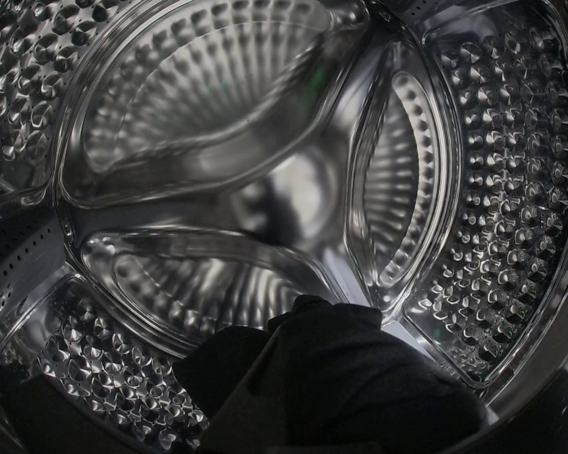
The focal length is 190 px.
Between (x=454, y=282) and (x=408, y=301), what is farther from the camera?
(x=408, y=301)

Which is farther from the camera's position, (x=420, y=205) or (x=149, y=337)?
(x=420, y=205)

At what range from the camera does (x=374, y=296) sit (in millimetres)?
248

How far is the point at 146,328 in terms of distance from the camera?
184 mm

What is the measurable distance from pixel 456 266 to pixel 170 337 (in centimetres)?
39.6

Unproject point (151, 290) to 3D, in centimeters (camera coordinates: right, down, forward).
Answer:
(-16.0, 7.6, 19.5)

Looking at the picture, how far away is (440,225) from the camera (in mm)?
232

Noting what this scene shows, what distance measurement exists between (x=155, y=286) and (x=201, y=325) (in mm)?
75

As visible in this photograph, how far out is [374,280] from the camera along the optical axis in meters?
0.244

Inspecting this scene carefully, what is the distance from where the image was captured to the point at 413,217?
261 mm

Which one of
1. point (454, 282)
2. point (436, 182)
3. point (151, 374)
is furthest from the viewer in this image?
point (436, 182)

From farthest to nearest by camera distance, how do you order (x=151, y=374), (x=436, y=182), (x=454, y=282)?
1. (x=436, y=182)
2. (x=454, y=282)
3. (x=151, y=374)

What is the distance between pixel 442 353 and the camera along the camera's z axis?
0.544 feet

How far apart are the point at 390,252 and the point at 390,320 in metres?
0.108

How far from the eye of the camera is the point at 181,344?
0.681 ft

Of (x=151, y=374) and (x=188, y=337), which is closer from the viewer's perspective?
(x=151, y=374)

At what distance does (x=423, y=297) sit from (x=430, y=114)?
270 millimetres

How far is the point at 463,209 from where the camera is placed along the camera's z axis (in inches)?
7.74

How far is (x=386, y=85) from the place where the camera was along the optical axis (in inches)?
5.91

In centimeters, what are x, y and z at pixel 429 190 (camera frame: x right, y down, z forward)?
(22.7, -5.8, 24.2)

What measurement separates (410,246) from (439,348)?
0.157m

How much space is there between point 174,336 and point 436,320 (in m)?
0.355

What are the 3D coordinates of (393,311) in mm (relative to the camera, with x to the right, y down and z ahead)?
(171, 136, 255)
